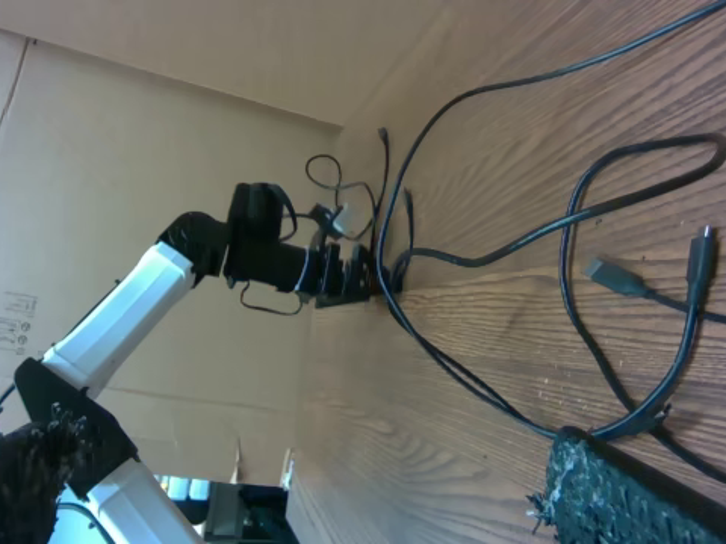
### Please identify which of pixel [46, 398] and pixel [121, 274] is nearest the camera.
pixel [46, 398]

### Depth estimate for the cardboard wall seen at [136, 138], please. Roughly is fine.
about 0.95 meters

### How far from the camera would you say pixel [400, 135] is? Roughly is fine.
about 0.71 meters

